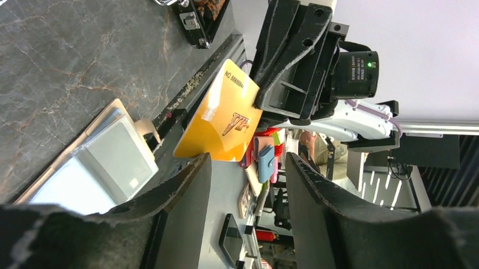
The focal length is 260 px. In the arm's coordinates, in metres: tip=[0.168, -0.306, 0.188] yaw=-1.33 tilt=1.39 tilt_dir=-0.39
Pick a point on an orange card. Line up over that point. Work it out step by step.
Orange card: at (221, 128)
Where the gripper would land: (24, 152)
Gap right in the image ≈ 0.000 m
Gap up in the image ≈ 0.016 m
Image right, in the arm's axes = (cos(yaw), sin(yaw)) = (cos(-1.33), sin(-1.33)) = (0.238, -0.971)
Image up, in the arm's axes = (-sin(yaw), cos(yaw)) = (0.971, 0.238)
Move = gap right × image right + gap up × image up = 0.000 × (0.238, -0.971) + 0.016 × (0.971, 0.238) = (0.016, 0.004) m
New position = tip + move = (0.168, -0.306) + (0.016, 0.004) = (0.184, -0.302) m
Length of the move = √(0.016² + 0.004²) = 0.016 m
Lined up before moving (within 0.02 m)? 0.016 < 0.02, so yes
